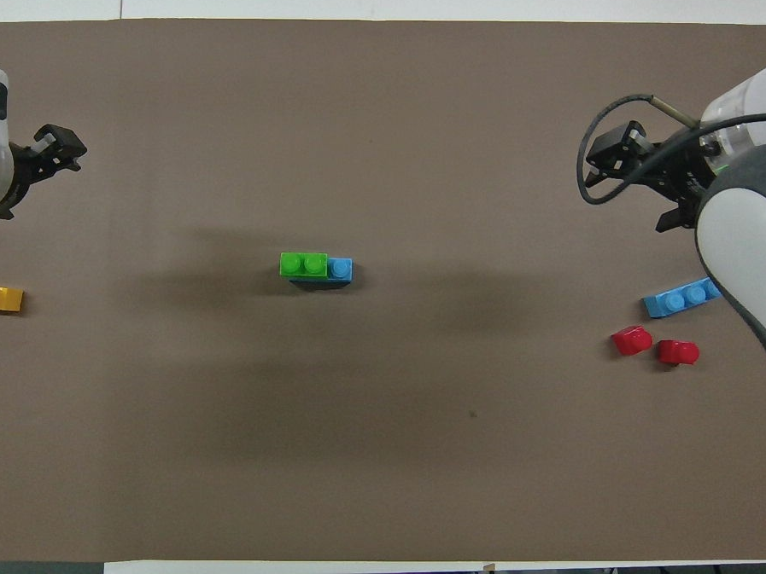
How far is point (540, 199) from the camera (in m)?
0.87
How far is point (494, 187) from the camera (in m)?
0.88
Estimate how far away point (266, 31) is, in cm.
89.4
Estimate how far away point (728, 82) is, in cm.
88.6
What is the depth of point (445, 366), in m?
0.84
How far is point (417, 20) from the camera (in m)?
0.90
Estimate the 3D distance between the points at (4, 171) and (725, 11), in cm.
100.8
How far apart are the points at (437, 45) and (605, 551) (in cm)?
77.2
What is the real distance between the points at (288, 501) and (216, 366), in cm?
21.5
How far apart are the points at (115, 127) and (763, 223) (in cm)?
83.6
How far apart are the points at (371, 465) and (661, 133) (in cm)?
65.4
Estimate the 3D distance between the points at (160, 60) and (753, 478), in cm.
105.6
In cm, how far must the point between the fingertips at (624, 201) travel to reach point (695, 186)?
14.1
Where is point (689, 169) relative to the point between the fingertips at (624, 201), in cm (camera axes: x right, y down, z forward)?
-1.1, -1.1, -14.7
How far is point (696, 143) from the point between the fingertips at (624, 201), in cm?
16.1
